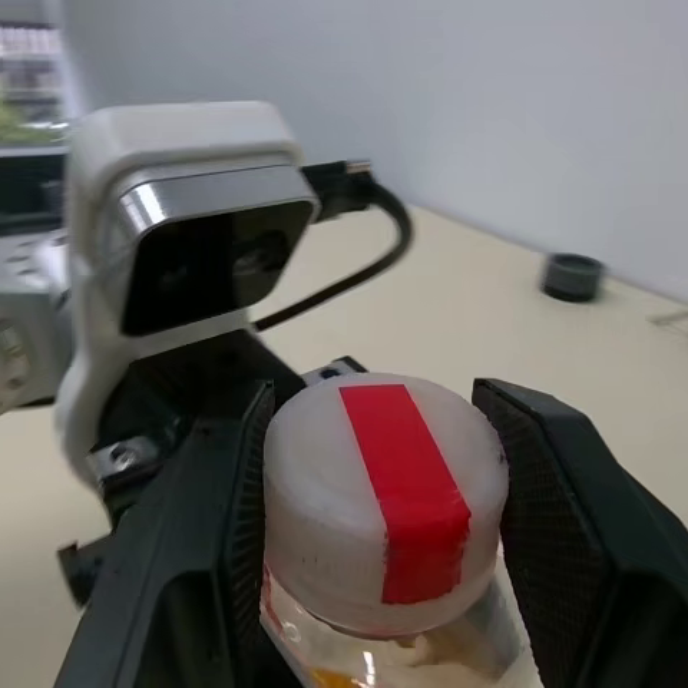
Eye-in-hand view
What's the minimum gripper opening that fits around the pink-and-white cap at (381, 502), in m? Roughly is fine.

0.03 m, roughly.

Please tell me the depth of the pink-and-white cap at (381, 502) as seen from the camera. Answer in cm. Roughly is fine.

Approximately 8 cm.

